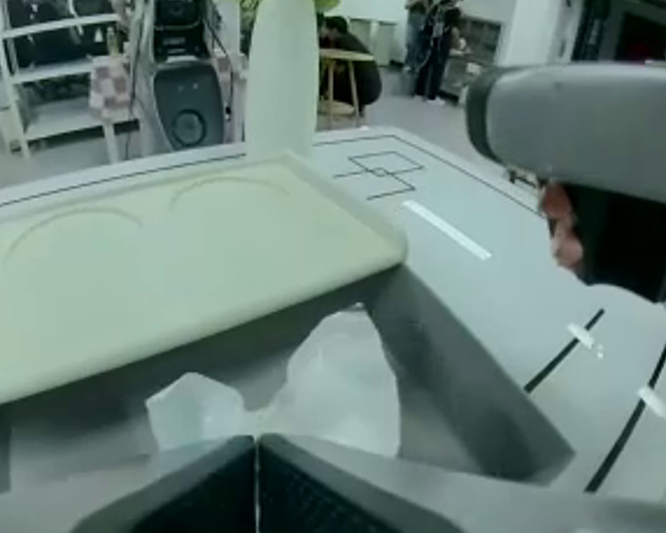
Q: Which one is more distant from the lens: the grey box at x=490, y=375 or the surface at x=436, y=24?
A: surface at x=436, y=24
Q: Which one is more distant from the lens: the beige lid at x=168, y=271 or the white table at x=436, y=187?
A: white table
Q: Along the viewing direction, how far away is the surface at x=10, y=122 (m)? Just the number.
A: 1.829
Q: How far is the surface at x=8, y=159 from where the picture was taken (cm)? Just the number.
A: 187.1
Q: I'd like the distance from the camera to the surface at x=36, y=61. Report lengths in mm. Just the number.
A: 1979
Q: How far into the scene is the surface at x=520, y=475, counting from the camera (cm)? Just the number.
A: 15.4
